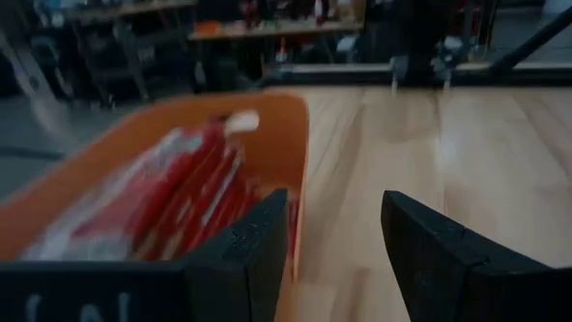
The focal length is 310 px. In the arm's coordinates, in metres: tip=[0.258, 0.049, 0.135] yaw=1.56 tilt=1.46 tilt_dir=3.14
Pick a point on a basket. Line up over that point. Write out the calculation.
Basket: at (295, 133)
Going straight down, the gripper lands: below the image
Offset right in the image ≈ -0.035 m
Offset up in the image ≈ 0.237 m
Image right, in the arm's axes = (cos(yaw), sin(yaw)) = (cos(1.56), sin(1.56)) = (0.011, 1.000)
Image up, in the arm's axes = (-sin(yaw), cos(yaw)) = (-1.000, 0.011)
Move = offset right × image right + offset up × image up = -0.035 × (0.011, 1.000) + 0.237 × (-1.000, 0.011) = (-0.237, -0.032) m
Target = tip + move = (0.258, 0.049) + (-0.237, -0.032) = (0.021, 0.017) m
Length of the move = √((-0.237)² + (-0.032)²) = 0.239 m
Already lined up (within 0.02 m)? 0.239 ≥ 0.02, so no
